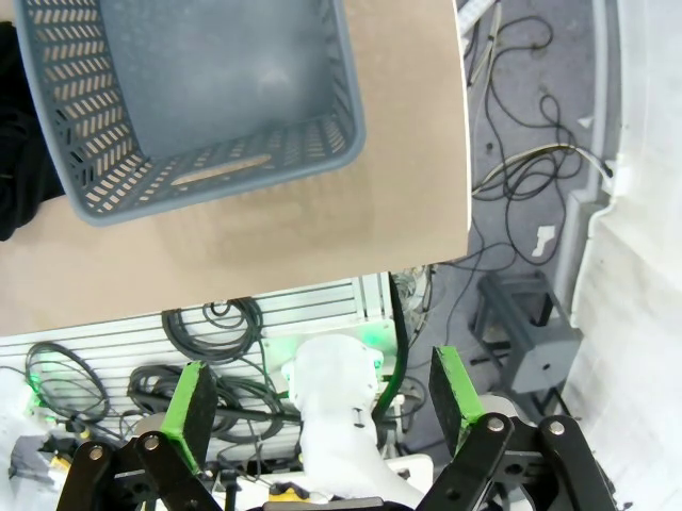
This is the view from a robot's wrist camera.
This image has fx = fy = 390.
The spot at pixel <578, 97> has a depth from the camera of 1153 millimeters.
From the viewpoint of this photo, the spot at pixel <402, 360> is 681 millimeters away.
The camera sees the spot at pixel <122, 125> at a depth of 307 millimeters.
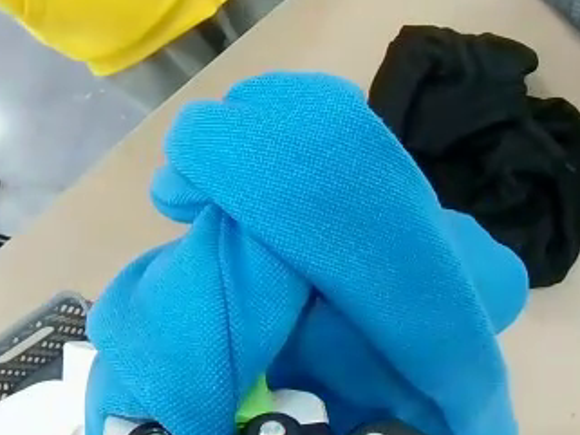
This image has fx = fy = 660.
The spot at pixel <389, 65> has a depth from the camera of 590 millimeters.
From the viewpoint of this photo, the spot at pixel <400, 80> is 574 millimeters away.
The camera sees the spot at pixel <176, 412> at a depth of 104 millimeters.
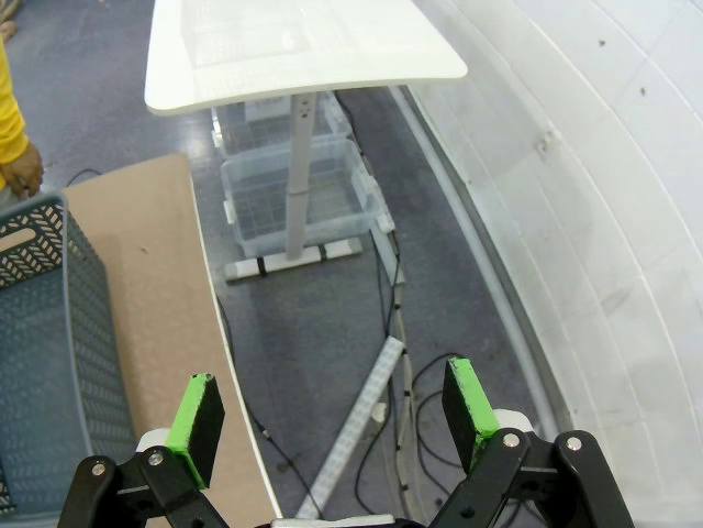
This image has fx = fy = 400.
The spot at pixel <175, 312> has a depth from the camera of 411 millimeters.
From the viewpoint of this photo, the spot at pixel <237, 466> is 356 millimeters away.
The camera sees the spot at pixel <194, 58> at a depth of 595 millimeters.
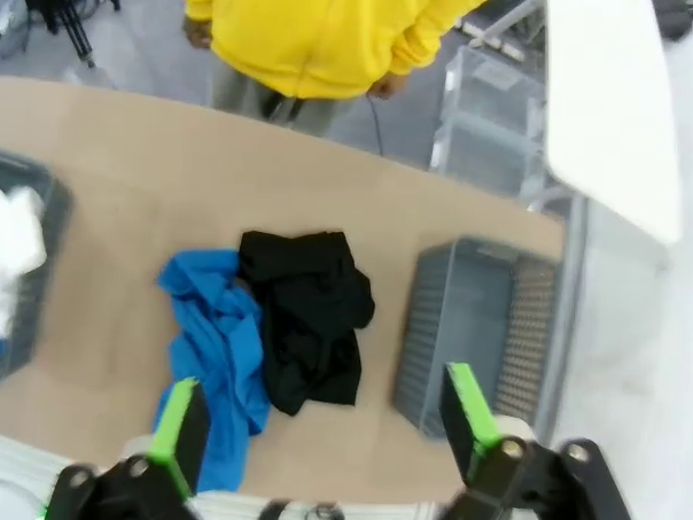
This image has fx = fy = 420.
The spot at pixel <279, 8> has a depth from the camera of 558 millimeters.
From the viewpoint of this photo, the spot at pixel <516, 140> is 1733 millimeters away.
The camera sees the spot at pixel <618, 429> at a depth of 1373 millimeters.
